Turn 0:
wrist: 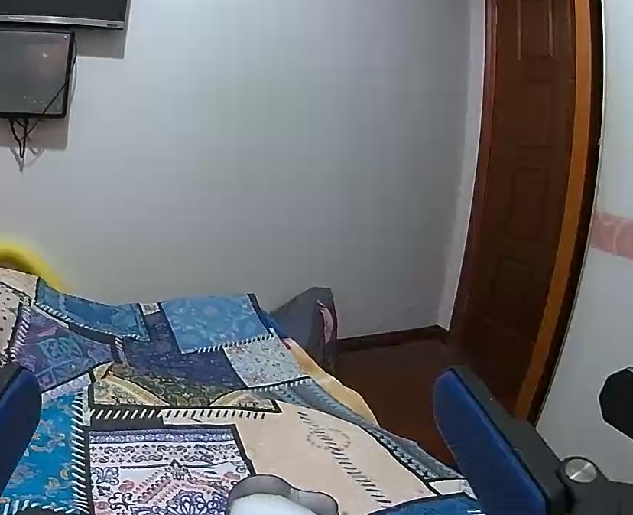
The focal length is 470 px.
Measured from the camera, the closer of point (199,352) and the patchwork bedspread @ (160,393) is the patchwork bedspread @ (160,393).
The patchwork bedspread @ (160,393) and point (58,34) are 125.1 cm apart.
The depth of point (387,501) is 42.0 cm.
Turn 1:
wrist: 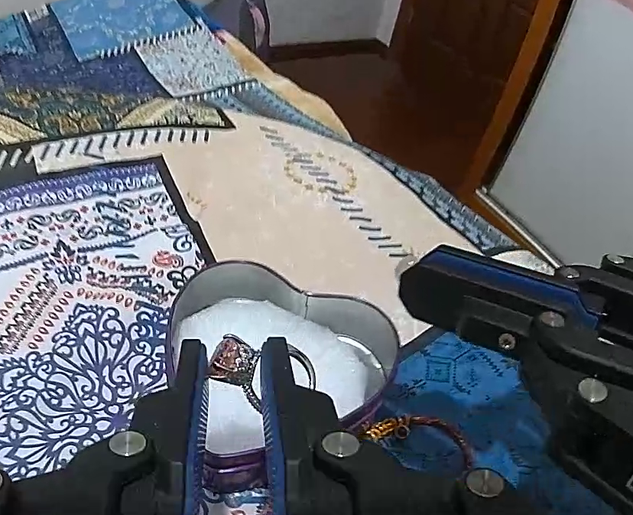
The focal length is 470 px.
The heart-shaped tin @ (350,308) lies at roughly 21.5 cm from the camera.
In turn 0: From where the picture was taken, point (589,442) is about 112.0 cm away.
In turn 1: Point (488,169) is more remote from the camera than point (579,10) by 35.4 cm.
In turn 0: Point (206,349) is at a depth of 90.2 cm.
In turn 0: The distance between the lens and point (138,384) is 54.2 cm.
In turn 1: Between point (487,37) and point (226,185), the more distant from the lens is point (487,37).
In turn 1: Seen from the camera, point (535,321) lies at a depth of 10.7 cm.
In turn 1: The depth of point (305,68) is 189.6 cm.
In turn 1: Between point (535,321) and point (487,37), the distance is 190.1 cm.
